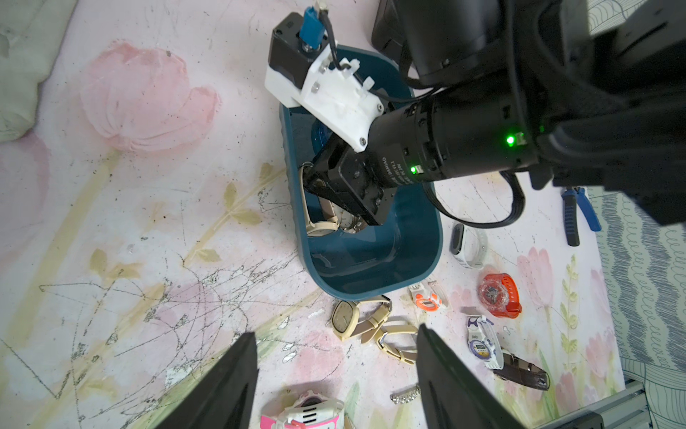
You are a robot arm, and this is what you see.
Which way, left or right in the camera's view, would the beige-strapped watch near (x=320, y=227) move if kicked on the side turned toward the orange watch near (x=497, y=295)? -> Left.
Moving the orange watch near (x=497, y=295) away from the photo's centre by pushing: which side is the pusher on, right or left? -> Left.
